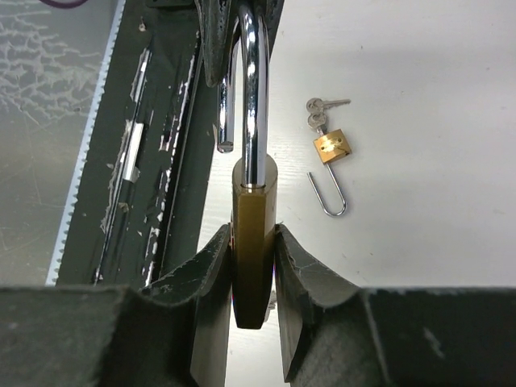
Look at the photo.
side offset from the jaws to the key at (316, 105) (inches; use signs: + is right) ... 2.5
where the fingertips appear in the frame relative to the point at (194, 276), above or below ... above
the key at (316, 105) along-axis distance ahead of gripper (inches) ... 7.8
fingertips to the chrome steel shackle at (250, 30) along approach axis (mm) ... 14
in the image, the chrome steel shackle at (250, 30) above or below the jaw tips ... above
